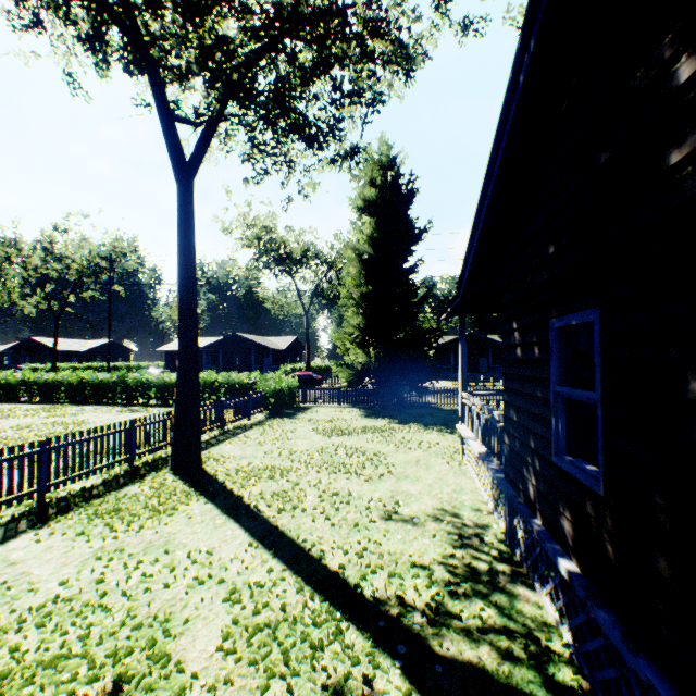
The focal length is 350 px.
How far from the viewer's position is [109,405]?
23266mm

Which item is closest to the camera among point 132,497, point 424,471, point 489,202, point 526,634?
point 526,634

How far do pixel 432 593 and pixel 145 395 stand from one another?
81.6 ft

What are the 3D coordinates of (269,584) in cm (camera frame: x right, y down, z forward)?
(-109, 326, 480)

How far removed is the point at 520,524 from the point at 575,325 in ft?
10.8

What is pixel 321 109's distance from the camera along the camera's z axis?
527 inches

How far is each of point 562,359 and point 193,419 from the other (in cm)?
894

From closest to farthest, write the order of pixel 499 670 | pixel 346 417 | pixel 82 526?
pixel 499 670
pixel 82 526
pixel 346 417

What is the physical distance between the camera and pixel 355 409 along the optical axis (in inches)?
832

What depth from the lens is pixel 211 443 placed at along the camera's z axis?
41.6ft

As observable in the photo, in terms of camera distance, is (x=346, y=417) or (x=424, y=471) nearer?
(x=424, y=471)

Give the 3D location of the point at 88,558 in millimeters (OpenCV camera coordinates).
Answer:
(-4050, 3286, 5434)

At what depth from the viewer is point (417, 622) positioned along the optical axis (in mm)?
4105

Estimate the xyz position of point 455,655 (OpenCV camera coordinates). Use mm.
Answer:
(1125, 3228, 3656)

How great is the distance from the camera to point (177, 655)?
144 inches

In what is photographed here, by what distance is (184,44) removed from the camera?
8.80 metres

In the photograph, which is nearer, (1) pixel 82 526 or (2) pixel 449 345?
(1) pixel 82 526

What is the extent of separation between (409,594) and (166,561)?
144 inches

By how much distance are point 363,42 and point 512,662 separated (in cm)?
1327

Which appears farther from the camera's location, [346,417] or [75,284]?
[75,284]

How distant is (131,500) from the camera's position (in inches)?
295

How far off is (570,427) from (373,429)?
11.3 meters

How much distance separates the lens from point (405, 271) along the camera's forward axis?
2050 centimetres
